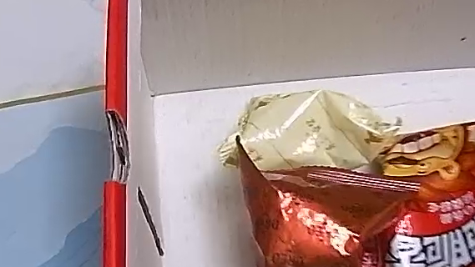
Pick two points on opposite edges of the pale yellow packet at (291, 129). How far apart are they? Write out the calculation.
Physical span ~ 7.5 cm
Edges: (233, 131), (400, 128)
Span in the image = sqrt((400 - 233)**2 + (131 - 128)**2) = 167 px
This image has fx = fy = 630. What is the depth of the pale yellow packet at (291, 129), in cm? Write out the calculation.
Distance from the camera = focal length * physical span / span in the image = 630 * 7.5 / 167 = 28.3 cm
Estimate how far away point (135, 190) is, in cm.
22.8
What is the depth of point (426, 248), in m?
0.27
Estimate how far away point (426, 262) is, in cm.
26.9
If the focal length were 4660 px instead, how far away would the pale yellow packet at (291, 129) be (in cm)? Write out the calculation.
Distance from the camera = focal length * physical span / span in the image = 4660 * 7.5 / 167 = 209.3 cm
